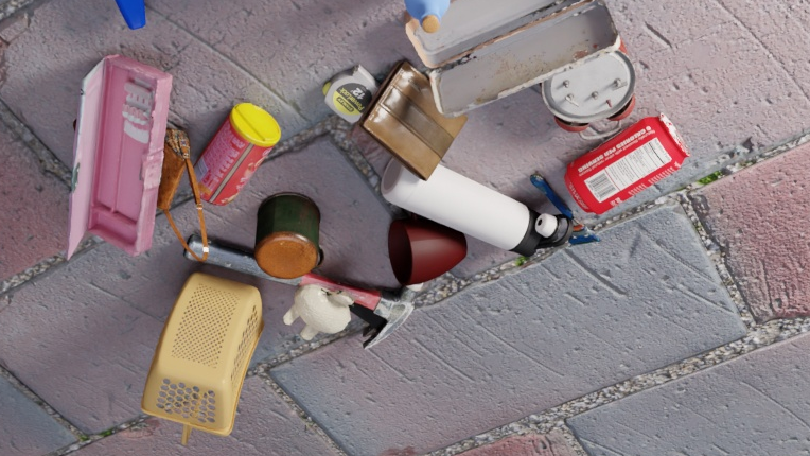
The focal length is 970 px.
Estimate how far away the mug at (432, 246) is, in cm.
127.8
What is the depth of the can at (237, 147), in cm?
119.4
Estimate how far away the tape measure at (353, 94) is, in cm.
117.3
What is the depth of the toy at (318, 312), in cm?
131.0
